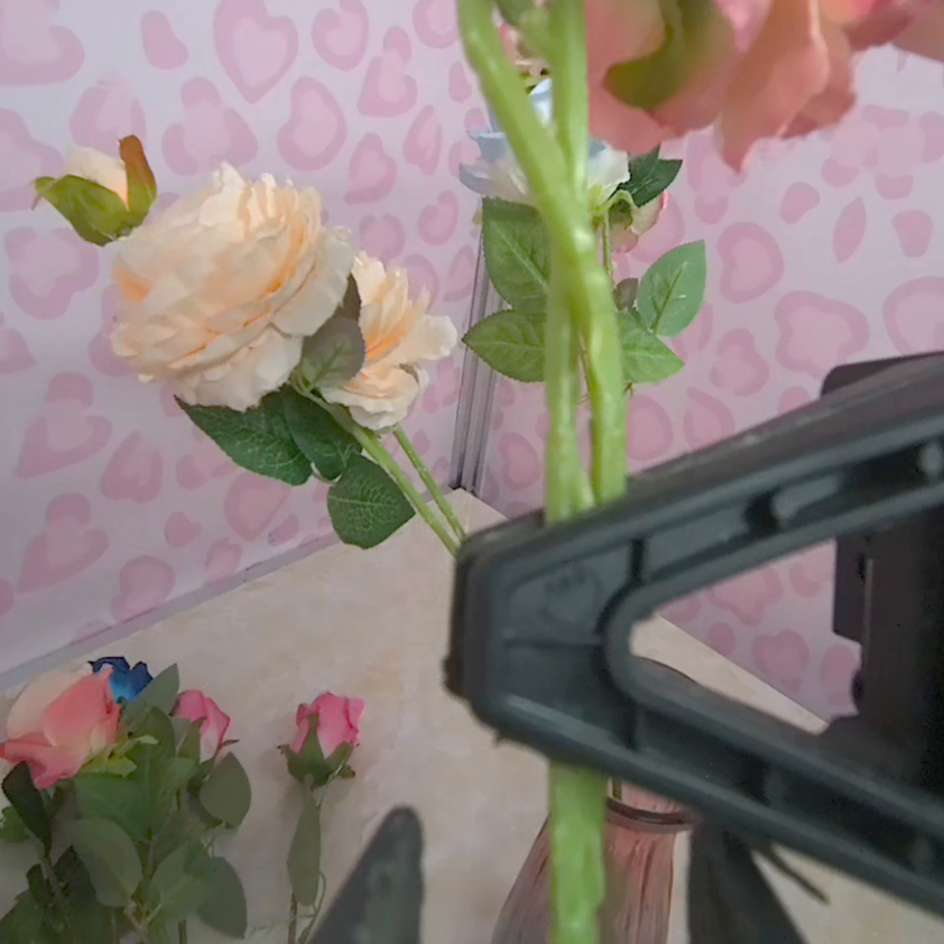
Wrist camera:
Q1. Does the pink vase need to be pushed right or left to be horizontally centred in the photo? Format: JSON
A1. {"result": "left"}

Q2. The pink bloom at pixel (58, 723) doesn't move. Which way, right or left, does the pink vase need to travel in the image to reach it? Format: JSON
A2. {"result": "left"}

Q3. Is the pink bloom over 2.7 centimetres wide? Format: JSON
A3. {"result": true}

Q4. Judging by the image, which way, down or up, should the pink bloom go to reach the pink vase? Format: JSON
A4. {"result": "down"}

